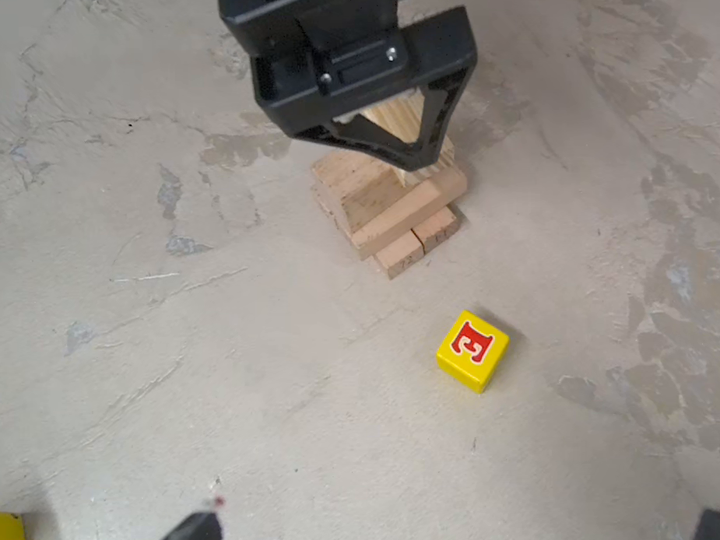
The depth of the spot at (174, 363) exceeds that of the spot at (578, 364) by 41mm.
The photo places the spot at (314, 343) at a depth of 303mm.
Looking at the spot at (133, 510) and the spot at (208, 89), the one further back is the spot at (208, 89).
